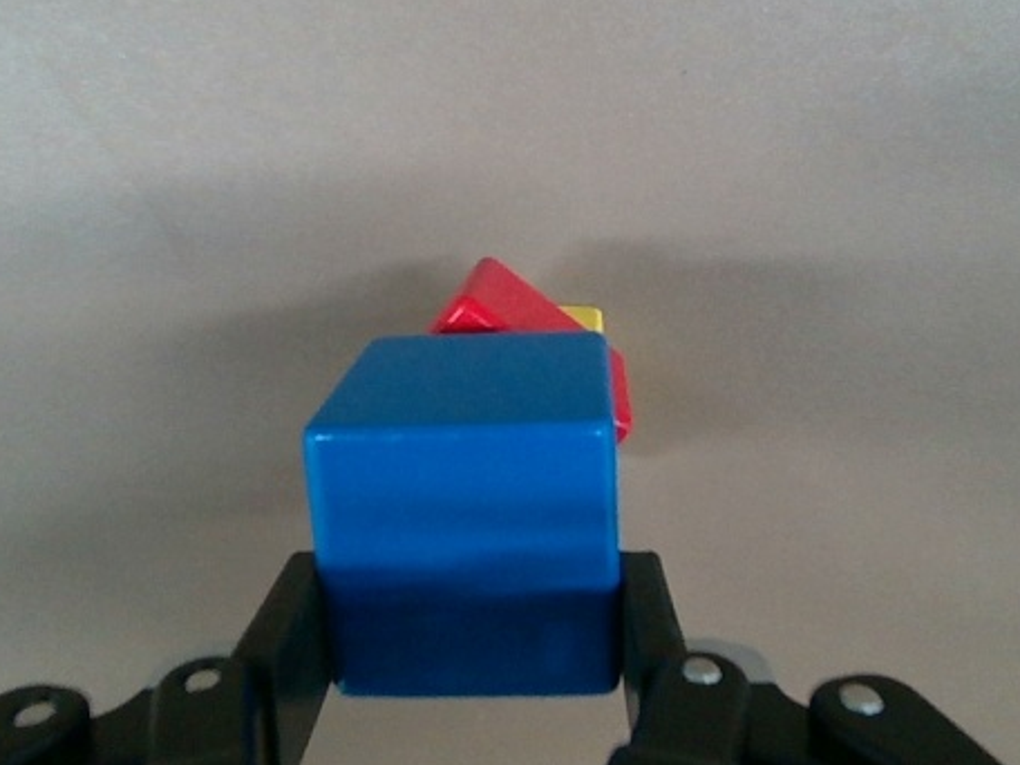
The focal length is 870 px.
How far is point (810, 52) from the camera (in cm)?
27.0
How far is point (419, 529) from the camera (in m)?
0.142
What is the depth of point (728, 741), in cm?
9.9
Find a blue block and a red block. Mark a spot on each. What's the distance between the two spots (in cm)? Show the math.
Blue block: pixel (459, 452), depth ≈ 14.0 cm
Red block: pixel (493, 300), depth ≈ 20.5 cm
Offset in the image plane ≈ 2.3 cm
Depth offset = 20.5 − 14.0 = 6.5 cm
Straight-line distance = √(offset in the image plane² + depth offset²) = √(2.3² + 6.5²) = 6.9 cm
